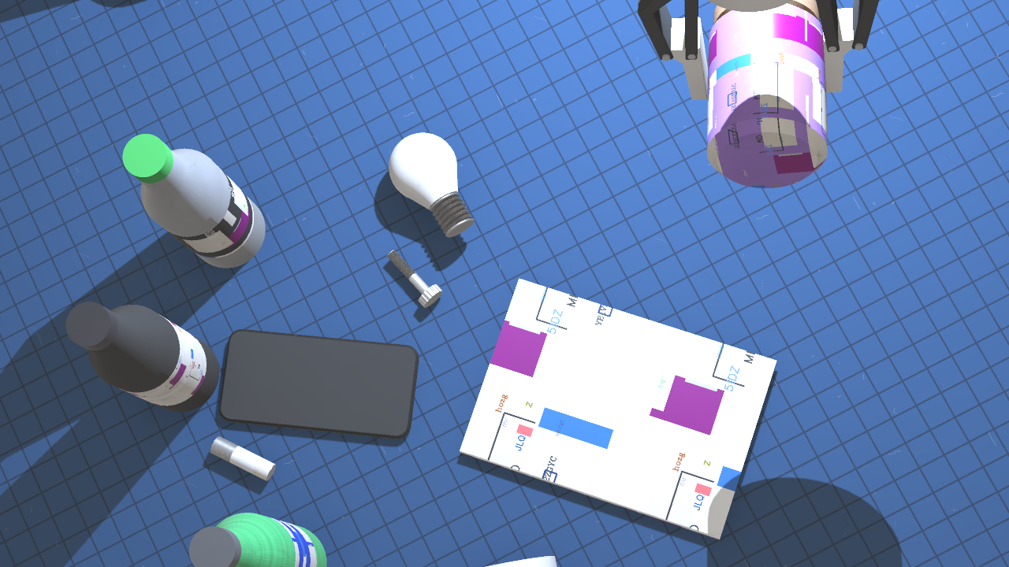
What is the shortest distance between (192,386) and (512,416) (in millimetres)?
241

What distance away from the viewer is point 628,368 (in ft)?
4.544

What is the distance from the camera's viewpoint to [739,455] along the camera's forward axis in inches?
53.73

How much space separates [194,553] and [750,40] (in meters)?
0.474

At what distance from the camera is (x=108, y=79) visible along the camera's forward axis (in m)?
1.479

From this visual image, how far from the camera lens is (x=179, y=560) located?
1.399 meters

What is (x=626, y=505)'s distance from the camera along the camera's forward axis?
1.365m

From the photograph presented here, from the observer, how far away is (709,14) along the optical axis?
1442mm

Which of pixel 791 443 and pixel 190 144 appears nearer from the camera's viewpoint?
pixel 791 443

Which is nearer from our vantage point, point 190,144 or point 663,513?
point 663,513

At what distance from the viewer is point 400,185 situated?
139.8cm

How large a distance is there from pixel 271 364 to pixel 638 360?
28.3 cm

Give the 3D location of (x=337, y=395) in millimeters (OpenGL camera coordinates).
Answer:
(-128, -86, -1403)

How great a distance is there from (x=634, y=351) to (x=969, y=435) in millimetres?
256

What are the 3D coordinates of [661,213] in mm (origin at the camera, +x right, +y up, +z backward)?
(122, 55, -1415)

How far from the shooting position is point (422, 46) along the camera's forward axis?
145.9 cm
